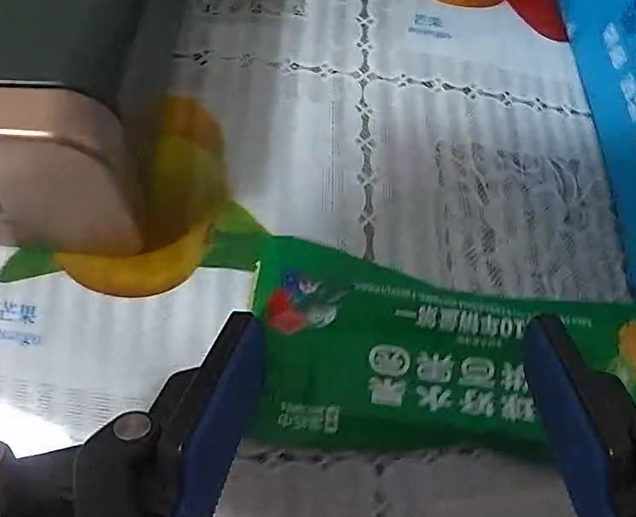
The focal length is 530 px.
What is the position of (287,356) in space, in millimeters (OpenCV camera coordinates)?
(-8, 26, 135)

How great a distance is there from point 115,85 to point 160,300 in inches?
2.45

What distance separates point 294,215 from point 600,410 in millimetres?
98

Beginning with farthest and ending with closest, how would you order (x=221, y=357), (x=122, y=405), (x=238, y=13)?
(x=238, y=13) > (x=122, y=405) > (x=221, y=357)

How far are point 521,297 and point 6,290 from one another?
0.151 meters

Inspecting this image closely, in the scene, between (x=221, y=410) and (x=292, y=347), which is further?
(x=292, y=347)

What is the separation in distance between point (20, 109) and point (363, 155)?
10.5cm

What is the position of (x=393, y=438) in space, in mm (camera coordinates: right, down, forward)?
(18, 47, 131)

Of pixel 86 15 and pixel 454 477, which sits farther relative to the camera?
pixel 454 477

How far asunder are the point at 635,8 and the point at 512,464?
0.511 ft

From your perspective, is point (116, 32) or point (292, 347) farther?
point (292, 347)

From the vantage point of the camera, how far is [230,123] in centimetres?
15.6

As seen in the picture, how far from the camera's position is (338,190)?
15.5 centimetres

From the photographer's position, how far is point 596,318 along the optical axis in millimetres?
152

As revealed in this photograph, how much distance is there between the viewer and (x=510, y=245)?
158mm

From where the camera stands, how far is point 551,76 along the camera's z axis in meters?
0.185

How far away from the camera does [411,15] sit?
181 mm

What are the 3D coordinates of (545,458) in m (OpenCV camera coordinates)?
(0.064, 0.061, 0.137)

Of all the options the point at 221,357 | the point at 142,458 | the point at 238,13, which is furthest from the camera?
the point at 238,13

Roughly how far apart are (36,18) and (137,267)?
0.072 metres

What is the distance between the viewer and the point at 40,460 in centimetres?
7.9

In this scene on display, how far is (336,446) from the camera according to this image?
127 mm

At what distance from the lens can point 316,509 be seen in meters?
0.125
